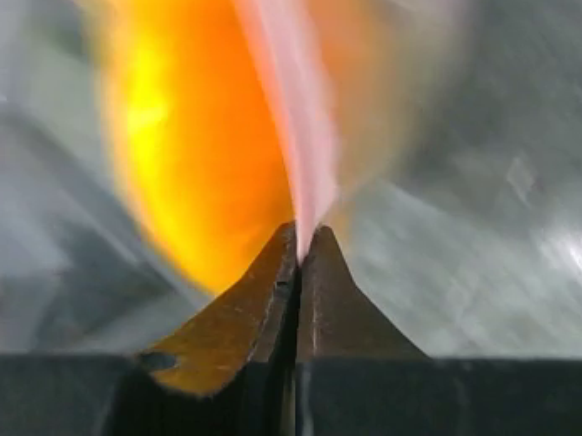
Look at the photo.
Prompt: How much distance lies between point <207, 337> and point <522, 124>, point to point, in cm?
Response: 30.1 centimeters.

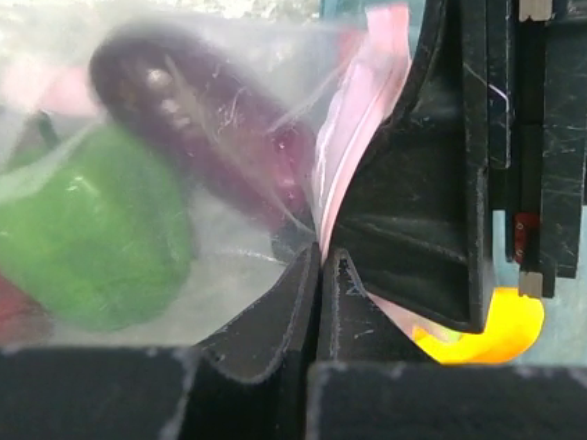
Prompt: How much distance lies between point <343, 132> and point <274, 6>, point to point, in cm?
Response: 29.7 centimeters.

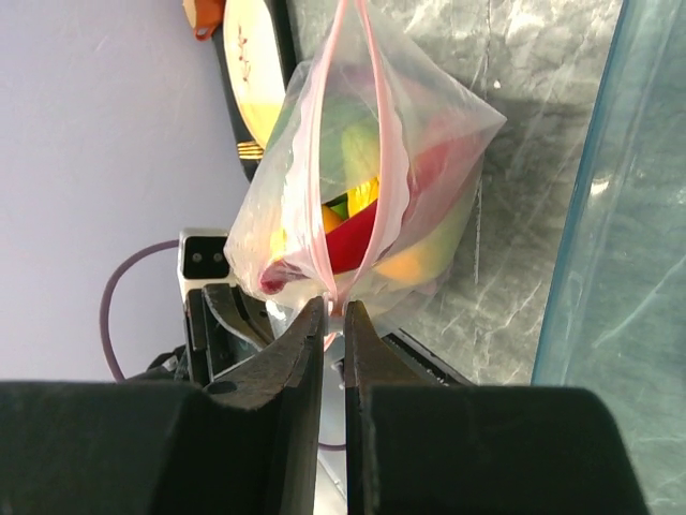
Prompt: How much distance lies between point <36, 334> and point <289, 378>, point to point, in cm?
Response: 76.2 centimeters.

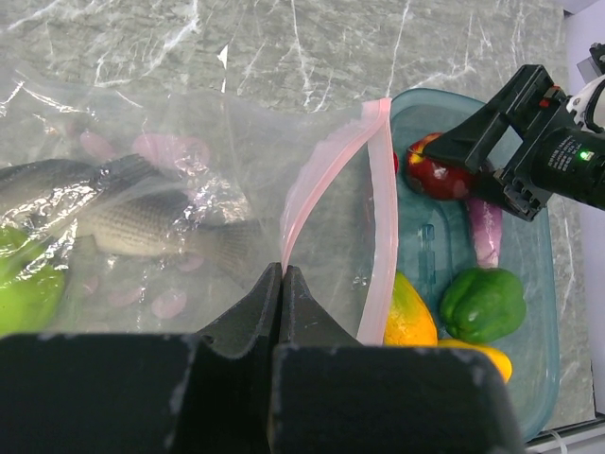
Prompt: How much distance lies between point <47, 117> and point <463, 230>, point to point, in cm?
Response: 46.9 centimeters.

